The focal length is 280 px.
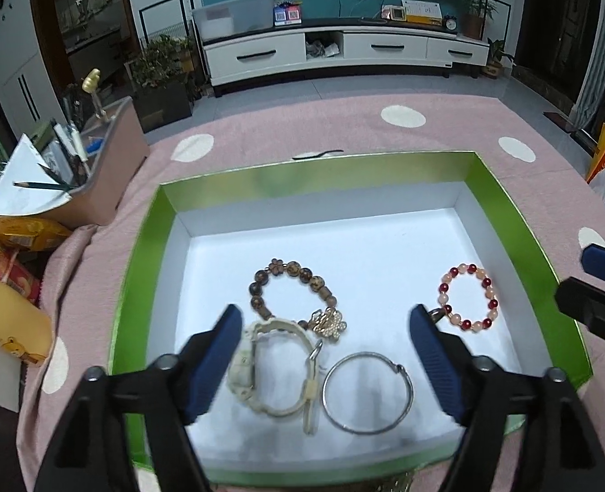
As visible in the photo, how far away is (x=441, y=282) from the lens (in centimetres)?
20.7

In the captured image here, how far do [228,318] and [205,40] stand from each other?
5.734 ft

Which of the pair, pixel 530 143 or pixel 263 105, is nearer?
pixel 530 143

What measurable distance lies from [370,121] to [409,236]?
8.65 inches

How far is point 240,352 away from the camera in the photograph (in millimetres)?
153

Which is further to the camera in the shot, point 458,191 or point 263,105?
point 263,105

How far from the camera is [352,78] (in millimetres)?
1553

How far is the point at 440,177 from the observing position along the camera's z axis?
0.721 ft

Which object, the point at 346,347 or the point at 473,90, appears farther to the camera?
the point at 473,90

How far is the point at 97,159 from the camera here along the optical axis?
26.2cm

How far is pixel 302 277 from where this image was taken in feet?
0.722

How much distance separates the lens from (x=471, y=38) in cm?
138.5

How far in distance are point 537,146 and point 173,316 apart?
1.871ft

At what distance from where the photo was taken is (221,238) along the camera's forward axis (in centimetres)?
25.8

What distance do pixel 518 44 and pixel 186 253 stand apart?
123.46 inches

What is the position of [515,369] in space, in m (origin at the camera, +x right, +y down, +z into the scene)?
(0.163, 0.100, 0.152)

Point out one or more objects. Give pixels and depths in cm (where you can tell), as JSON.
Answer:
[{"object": "cream watch", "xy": [270, 370], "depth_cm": 18.2}, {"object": "red-and-peach bead bracelet", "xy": [469, 297]}, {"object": "pink pen holder", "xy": [96, 174], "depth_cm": 26.2}, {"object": "green box", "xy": [144, 259], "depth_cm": 17.7}, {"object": "silver bangle", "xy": [368, 392]}, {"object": "gold flower brooch", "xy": [328, 324], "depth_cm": 18.9}]

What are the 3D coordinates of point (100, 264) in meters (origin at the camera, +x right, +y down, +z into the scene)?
(-0.236, 0.024, 0.257)
